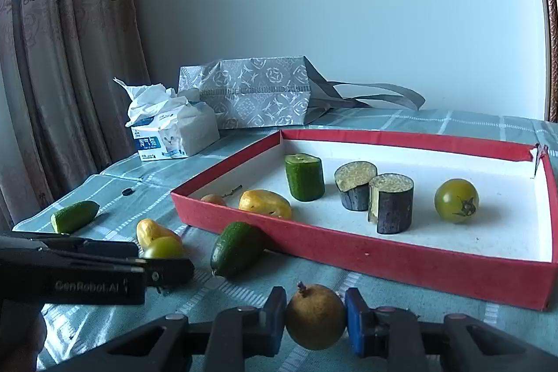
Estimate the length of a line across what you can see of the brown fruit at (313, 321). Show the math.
Real span ≈ 2.5 cm
Endpoints: (301, 346), (330, 289)
Span in pixels = sqrt((330 - 301)^2 + (346 - 289)^2) = 64 px
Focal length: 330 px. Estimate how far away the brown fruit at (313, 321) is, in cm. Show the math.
Distance from the camera = focal length * real span / span in pixels = 330 * 2.5 / 64 = 12.9 cm
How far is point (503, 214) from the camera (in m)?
0.235
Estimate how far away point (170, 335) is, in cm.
7.5
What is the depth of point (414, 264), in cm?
17.8
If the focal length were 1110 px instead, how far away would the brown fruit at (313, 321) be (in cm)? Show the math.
Distance from the camera = focal length * real span / span in pixels = 1110 * 2.5 / 64 = 43.4 cm
